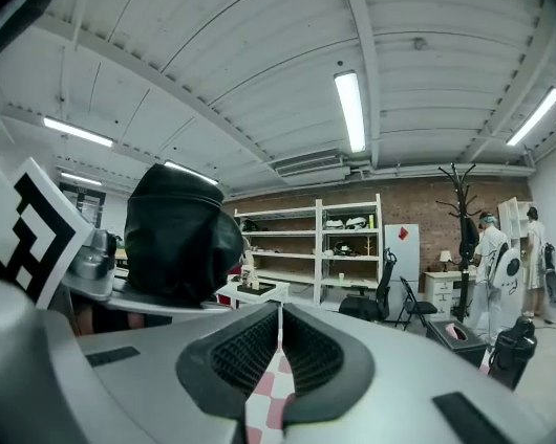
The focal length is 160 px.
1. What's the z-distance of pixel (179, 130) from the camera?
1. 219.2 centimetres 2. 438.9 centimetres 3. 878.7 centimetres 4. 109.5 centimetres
1
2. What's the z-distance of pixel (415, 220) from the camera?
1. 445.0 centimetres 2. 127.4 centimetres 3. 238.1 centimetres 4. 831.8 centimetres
3
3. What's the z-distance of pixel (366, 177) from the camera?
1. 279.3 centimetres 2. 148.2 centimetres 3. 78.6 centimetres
1
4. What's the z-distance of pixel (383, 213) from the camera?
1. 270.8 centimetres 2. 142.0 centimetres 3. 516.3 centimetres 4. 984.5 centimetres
1
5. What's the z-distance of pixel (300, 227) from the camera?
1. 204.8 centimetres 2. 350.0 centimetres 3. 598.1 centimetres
2
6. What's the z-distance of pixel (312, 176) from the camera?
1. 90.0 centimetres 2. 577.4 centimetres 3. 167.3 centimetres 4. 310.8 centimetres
4
